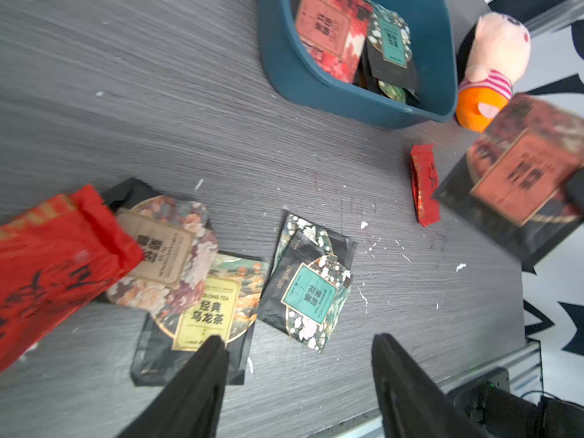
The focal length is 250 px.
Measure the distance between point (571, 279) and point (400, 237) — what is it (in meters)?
0.534

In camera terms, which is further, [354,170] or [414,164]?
[414,164]

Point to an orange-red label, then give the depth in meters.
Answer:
[522,178], 0.163 meters

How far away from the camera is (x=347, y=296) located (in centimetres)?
26.4

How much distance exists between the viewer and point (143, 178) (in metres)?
0.172

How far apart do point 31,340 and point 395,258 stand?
324 mm

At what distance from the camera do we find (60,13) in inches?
5.97

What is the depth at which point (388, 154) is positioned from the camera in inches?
12.61

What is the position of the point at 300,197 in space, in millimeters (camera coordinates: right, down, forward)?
(9, -20, 243)

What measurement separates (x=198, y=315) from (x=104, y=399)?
6.7cm

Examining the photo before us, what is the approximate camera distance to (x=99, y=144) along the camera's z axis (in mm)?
159

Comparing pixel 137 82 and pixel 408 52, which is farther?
pixel 408 52

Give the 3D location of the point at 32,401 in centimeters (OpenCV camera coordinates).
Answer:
(-14.3, 9.4, 13.8)

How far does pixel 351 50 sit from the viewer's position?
0.225 metres

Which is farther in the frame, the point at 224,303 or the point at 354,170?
the point at 354,170

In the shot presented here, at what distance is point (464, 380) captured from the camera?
381 mm

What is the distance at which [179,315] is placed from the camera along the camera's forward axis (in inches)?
7.09

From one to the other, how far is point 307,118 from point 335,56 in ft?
0.188
